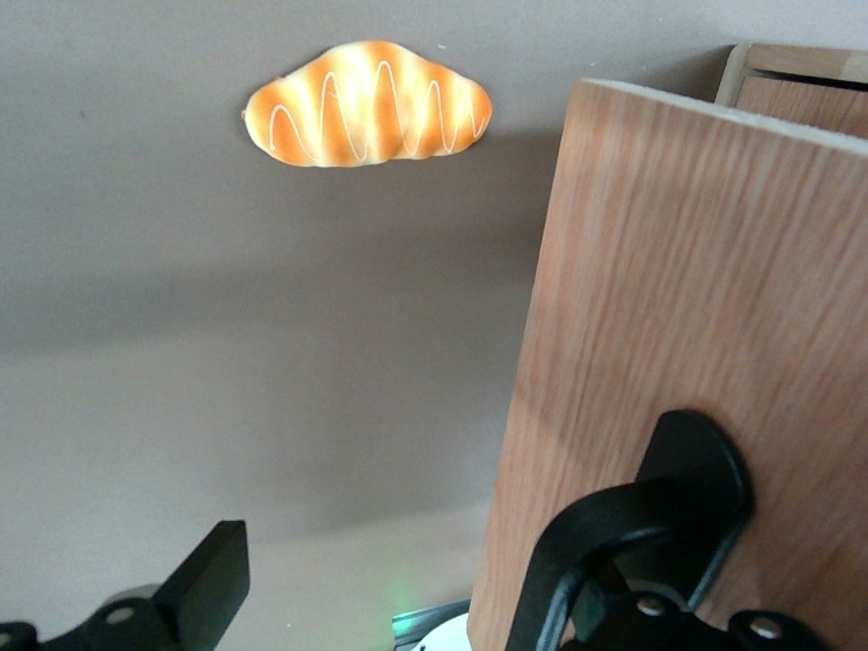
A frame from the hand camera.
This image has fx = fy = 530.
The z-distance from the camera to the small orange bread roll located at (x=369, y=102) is 27 centimetres.
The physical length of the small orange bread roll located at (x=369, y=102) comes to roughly 13 centimetres.
